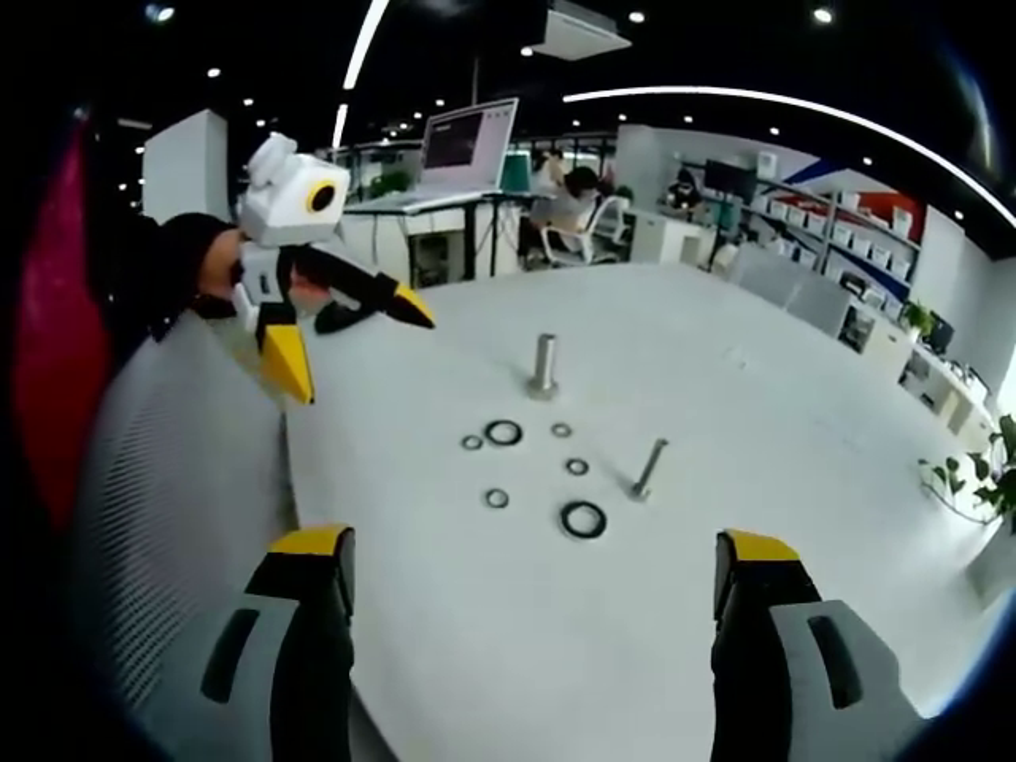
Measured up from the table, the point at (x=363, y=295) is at eleven centimetres.
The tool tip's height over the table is eight centimetres.
